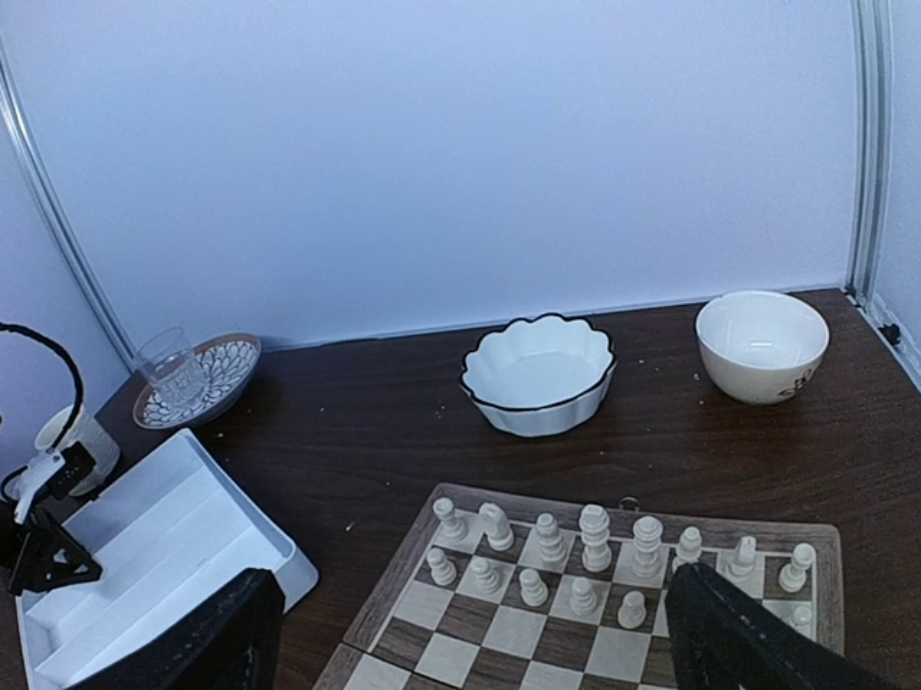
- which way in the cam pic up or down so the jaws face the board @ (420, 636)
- Down.
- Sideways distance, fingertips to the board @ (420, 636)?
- Left 30mm.
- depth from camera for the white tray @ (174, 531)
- 394mm.
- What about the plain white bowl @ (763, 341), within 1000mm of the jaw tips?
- Yep.
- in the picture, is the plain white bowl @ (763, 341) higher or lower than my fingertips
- Higher.
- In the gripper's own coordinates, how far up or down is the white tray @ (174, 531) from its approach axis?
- Down 242mm.
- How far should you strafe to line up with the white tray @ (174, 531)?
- Left 290mm.
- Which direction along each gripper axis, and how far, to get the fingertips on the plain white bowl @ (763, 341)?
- Right 268mm / down 70mm / forward 297mm.
